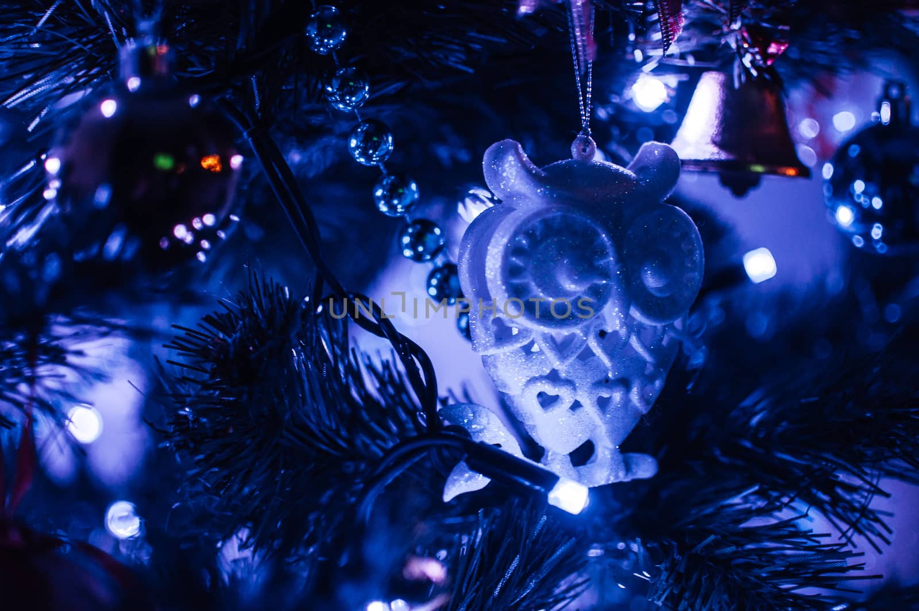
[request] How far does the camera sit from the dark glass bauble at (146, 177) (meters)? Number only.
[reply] 0.259
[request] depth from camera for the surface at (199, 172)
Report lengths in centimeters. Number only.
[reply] 26.7
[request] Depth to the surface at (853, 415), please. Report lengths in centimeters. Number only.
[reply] 34.9
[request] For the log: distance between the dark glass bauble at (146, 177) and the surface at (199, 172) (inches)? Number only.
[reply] 0.6
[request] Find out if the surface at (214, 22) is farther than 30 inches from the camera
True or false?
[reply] false
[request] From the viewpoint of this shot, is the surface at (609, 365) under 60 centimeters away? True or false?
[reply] true
